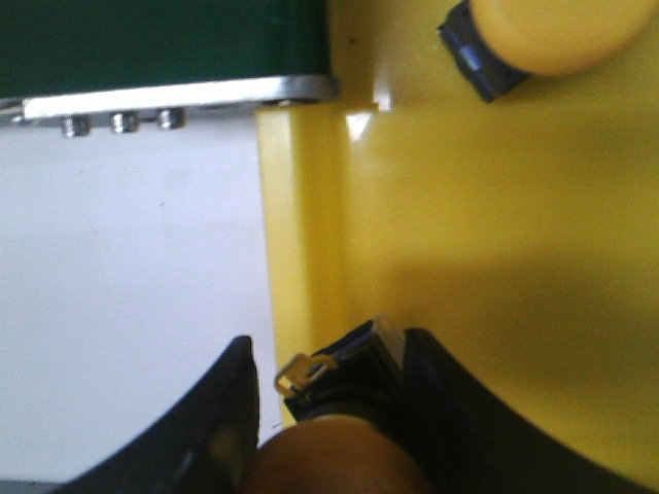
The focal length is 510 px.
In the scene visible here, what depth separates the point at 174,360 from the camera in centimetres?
22.3

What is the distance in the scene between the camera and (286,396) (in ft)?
0.43

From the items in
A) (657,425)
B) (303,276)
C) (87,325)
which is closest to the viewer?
(303,276)

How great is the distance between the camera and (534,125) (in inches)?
7.11

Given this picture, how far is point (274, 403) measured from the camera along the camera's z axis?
222mm

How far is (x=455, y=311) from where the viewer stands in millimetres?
197

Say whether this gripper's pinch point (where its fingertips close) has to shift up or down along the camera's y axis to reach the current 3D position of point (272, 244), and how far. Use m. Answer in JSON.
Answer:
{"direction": "up", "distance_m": 0.029}

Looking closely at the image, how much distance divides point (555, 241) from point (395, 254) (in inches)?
2.28

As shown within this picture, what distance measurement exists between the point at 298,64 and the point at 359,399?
80mm

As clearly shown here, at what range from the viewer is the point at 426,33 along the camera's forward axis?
0.590ft

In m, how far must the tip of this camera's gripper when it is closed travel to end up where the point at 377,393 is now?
0.01

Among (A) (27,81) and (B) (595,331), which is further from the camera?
(B) (595,331)

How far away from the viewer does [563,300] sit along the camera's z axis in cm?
19.0

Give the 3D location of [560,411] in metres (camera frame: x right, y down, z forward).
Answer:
(0.091, 0.068, 0.199)

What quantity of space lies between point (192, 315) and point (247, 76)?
0.411 feet

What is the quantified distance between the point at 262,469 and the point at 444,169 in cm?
13.1

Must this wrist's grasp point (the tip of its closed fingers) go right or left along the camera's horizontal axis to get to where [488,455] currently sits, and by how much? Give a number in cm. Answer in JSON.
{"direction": "right", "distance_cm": 1.8}

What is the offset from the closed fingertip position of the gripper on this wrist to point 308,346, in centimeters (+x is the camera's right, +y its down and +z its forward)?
(-0.9, 0.7, 6.2)

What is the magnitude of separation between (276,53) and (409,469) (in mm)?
95

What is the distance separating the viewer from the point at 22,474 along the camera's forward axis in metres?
0.25

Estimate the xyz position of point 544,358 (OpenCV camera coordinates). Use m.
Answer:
(0.083, 0.047, 0.196)

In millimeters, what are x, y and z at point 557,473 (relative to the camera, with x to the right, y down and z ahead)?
(28, 29, 63)

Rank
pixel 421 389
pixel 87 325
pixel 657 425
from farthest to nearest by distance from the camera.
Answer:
pixel 87 325 > pixel 657 425 > pixel 421 389

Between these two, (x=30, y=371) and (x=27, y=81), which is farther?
(x=30, y=371)

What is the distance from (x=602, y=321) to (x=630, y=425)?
1.73 inches

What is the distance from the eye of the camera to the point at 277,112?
16.3cm
